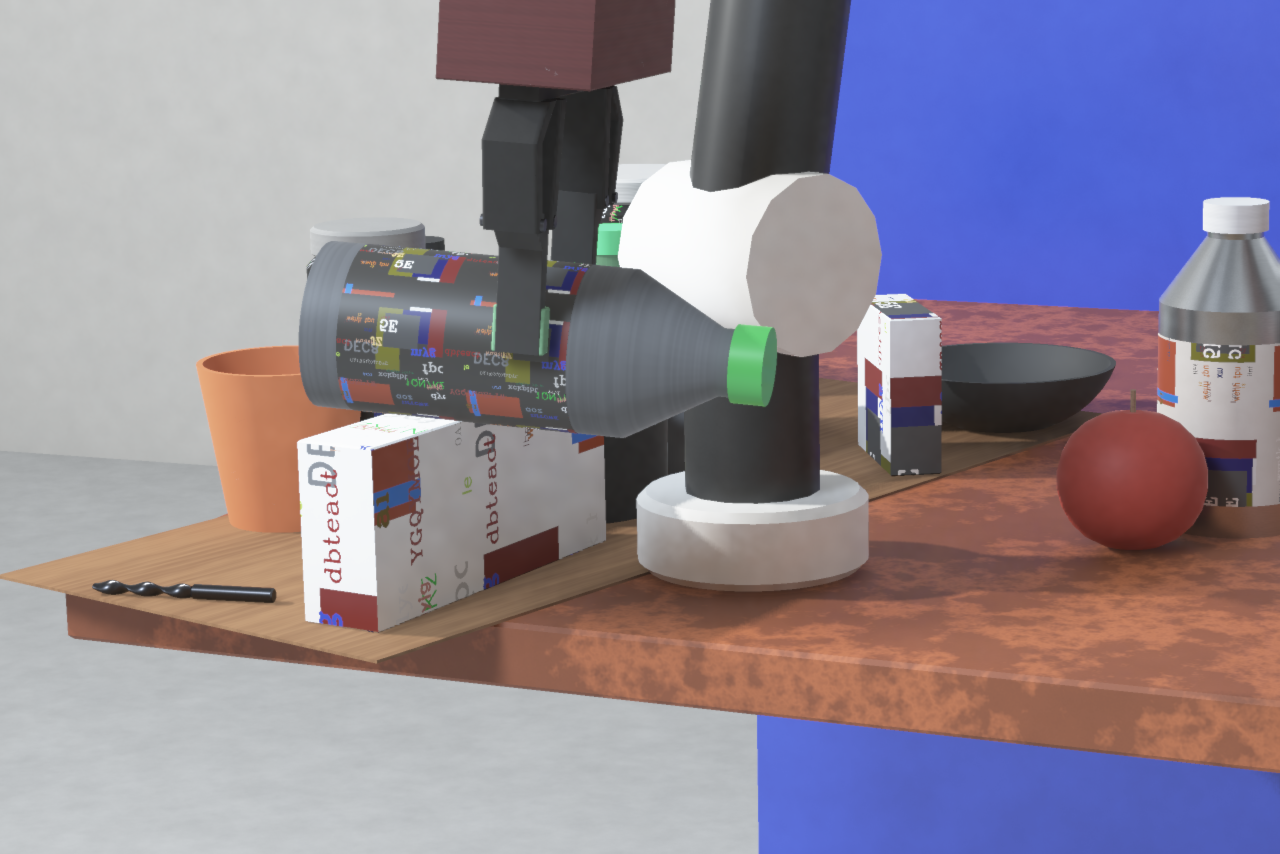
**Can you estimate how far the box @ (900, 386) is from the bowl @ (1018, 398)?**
0.1 m

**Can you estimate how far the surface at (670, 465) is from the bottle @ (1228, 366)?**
0.3 m

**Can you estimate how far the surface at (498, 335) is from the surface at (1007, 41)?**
1.0 m

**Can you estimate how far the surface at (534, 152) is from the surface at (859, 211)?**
0.3 m

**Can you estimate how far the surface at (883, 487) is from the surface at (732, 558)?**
0.2 m

